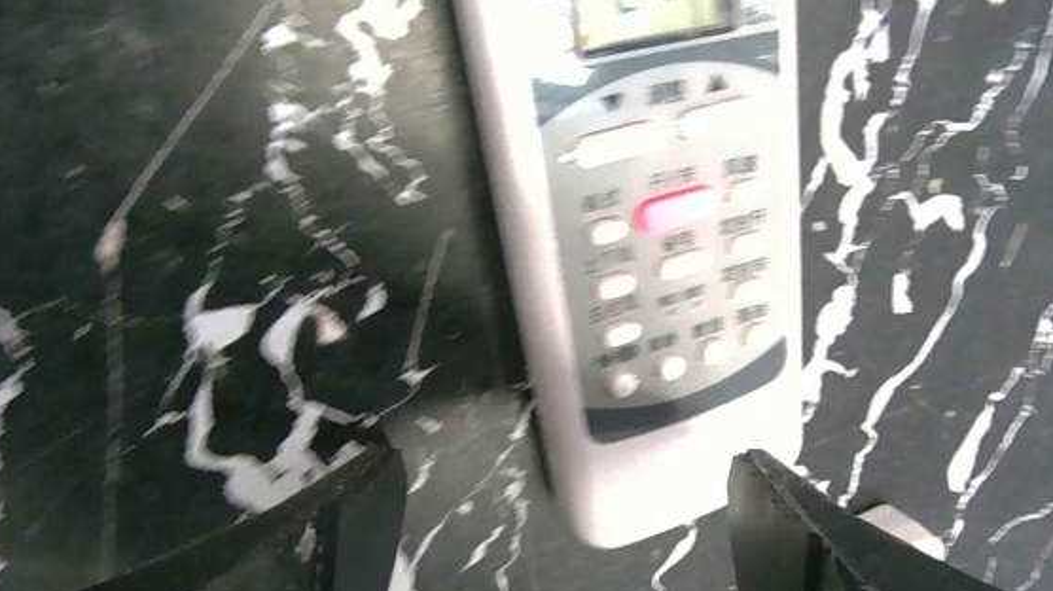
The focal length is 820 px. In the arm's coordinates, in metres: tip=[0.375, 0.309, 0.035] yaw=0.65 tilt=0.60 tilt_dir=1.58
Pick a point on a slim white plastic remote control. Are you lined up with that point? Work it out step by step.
Slim white plastic remote control: at (624, 0)
Where the gripper would land, going straight down: (552, 452)
Offset right in the picture ≈ 0.011 m
Offset up in the picture ≈ 0.077 m
Picture right, in the arm's axes = (cos(yaw), sin(yaw)) = (cos(0.65), sin(0.65)) = (0.796, 0.605)
Picture up, in the arm's axes = (-sin(yaw), cos(yaw)) = (-0.605, 0.796)
Move = offset right · picture right + offset up · picture up = 0.011 · (0.796, 0.605) + 0.077 · (-0.605, 0.796) = (-0.038, 0.068) m
Goal = tip + move = (0.375, 0.309) + (-0.038, 0.068) = (0.337, 0.377) m
Distance to move = √((-0.038)² + 0.068²) = 0.078 m
Lined up (within 0.02 m)? 0.078 ≥ 0.02, so no
